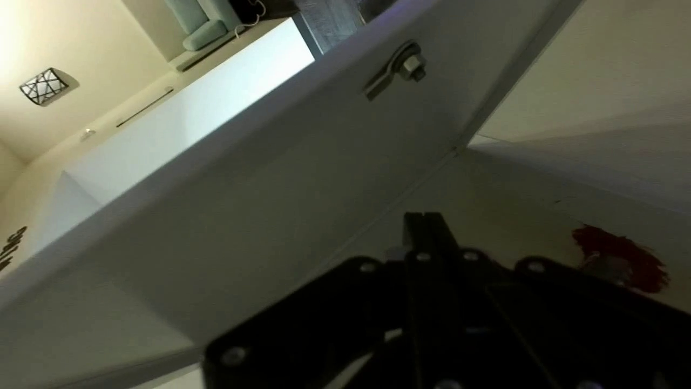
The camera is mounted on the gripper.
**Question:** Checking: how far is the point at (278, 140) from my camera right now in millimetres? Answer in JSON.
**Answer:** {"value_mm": 185}

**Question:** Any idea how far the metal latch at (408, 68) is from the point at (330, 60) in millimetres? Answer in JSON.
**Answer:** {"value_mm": 44}

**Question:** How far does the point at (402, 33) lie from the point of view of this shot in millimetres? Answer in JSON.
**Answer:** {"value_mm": 187}

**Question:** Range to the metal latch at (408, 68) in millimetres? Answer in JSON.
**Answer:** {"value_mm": 199}

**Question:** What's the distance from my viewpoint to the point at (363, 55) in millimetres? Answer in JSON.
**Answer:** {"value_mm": 179}

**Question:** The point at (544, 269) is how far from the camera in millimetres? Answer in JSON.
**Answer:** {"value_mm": 118}

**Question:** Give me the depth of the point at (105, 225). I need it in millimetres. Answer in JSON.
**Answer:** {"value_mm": 149}

